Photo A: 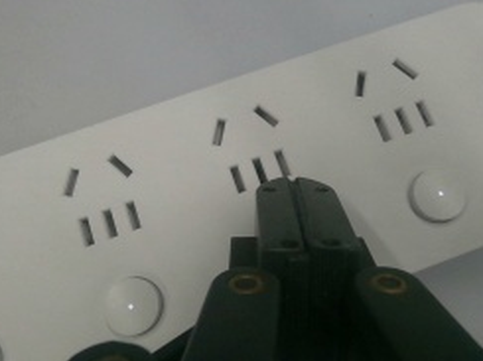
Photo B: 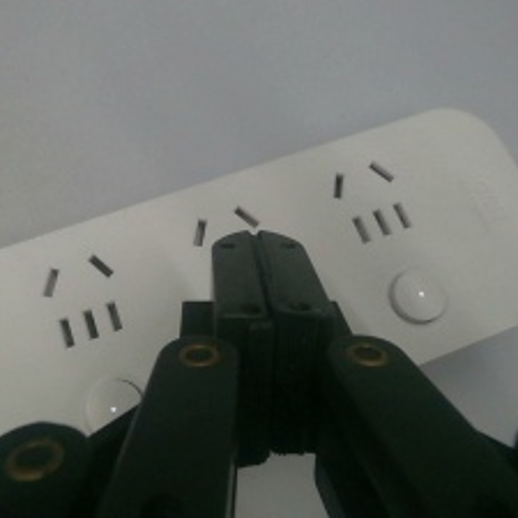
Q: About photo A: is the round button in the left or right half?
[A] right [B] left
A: B
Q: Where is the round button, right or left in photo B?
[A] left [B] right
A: B
